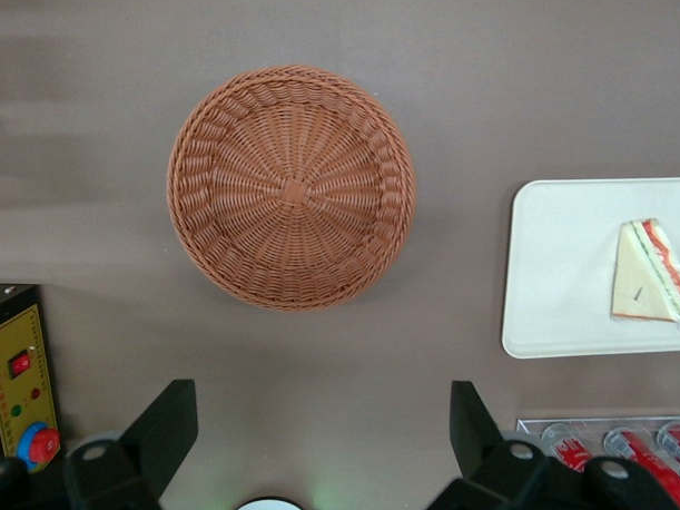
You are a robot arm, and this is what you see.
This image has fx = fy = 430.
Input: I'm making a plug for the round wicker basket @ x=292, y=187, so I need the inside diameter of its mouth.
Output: 27.3 centimeters
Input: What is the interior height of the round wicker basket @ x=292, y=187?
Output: 4.6 centimeters
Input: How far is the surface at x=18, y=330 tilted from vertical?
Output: 1°
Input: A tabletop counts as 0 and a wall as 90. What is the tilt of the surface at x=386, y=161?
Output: 64°
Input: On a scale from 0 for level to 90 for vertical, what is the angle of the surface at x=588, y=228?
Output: 1°
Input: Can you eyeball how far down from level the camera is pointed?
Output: 74°
